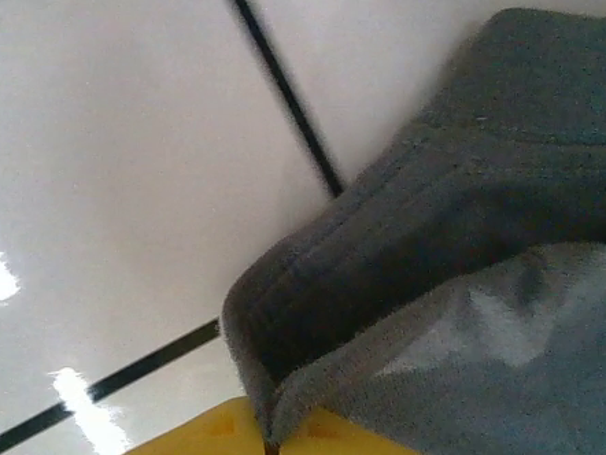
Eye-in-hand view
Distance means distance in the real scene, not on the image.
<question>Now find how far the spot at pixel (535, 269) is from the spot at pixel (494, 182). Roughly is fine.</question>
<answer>2 centimeters</answer>
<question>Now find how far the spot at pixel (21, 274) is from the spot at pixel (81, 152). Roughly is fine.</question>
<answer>3 centimeters</answer>
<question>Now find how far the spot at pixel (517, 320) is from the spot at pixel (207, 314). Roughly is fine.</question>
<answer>7 centimeters</answer>
